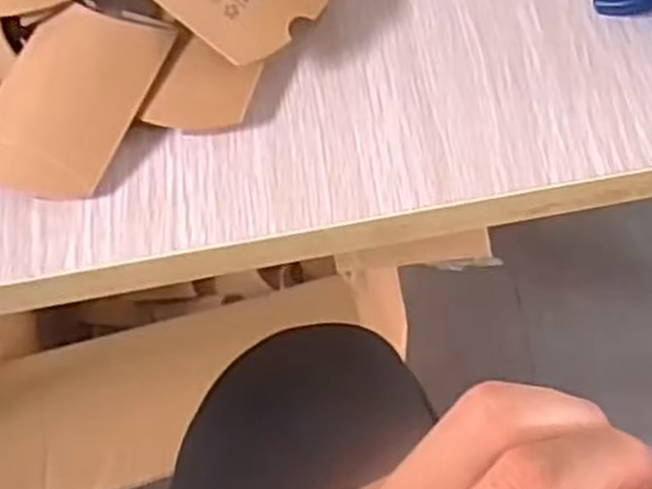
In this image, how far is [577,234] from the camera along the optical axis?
1078 mm

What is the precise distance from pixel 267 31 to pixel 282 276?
520 mm

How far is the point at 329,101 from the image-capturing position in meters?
0.364

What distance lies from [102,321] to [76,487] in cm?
26.3

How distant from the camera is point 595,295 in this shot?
108.3 cm

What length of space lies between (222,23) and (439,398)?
0.780 m

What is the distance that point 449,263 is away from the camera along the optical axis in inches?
29.75

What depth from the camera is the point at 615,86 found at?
34.4 cm

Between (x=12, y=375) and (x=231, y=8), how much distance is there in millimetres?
495

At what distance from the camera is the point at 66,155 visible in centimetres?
36.4

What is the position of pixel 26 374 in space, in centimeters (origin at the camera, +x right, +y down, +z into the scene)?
(-23.6, 10.7, 76.3)

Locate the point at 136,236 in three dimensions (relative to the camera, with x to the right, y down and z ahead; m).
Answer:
(-0.069, -0.003, 0.349)

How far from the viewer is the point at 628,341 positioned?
3.541ft

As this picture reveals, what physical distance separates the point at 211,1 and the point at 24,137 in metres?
0.092

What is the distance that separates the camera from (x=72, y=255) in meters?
0.351

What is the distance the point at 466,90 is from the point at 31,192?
178 millimetres

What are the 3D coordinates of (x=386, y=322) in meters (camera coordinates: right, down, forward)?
(0.077, 0.095, 1.021)

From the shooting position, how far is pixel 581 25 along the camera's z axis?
0.360 meters
